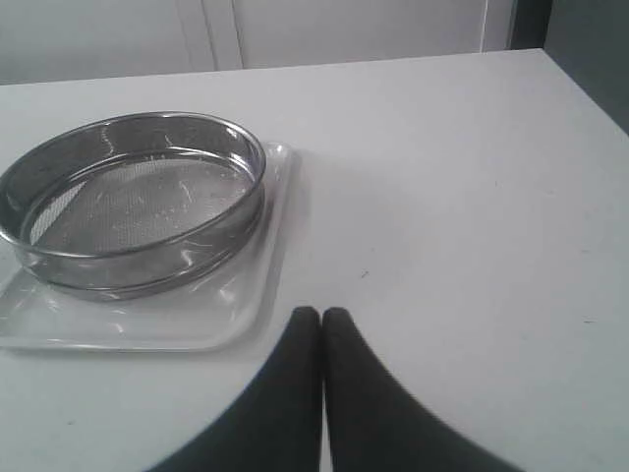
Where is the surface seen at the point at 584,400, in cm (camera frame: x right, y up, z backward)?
(14.5, -10.0, -26.3)

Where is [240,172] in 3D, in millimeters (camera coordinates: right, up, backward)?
(-68, 39, -446)

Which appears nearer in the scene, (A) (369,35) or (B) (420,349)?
(B) (420,349)

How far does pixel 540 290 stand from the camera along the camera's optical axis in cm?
32.6

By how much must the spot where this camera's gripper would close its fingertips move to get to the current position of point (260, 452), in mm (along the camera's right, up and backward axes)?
(-8, 3, 58)

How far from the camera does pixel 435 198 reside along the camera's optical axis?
1.354ft

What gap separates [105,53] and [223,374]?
77.3 cm

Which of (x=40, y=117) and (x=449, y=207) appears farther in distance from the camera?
(x=40, y=117)

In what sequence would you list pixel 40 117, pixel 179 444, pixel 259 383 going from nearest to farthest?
pixel 259 383 < pixel 179 444 < pixel 40 117

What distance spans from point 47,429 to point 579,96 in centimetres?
57.6

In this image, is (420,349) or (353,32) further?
(353,32)

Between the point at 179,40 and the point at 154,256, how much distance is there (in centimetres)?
65.4

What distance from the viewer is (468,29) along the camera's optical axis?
2.761 feet

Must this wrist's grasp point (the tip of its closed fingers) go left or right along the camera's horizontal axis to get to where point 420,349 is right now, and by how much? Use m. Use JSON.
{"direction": "right", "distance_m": 0.063}

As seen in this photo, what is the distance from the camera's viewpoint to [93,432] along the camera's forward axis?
0.266 meters

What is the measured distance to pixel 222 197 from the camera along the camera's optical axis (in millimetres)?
427

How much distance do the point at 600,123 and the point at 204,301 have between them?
426 mm

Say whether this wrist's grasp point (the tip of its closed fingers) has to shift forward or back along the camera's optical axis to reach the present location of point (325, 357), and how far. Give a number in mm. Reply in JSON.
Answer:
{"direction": "back", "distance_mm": 26}

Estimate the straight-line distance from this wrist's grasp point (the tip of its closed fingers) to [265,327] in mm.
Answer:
201

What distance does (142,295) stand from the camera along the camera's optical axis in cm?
33.9

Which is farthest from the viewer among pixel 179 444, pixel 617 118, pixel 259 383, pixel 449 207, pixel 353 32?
pixel 353 32

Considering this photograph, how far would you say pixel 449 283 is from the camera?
0.335 metres

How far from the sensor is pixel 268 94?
60.2 centimetres

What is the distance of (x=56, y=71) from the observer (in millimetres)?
902

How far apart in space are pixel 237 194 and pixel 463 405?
9.93 inches

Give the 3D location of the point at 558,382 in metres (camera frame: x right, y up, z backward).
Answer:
(0.136, -0.093, -0.272)

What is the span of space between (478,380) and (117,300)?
24.1 centimetres
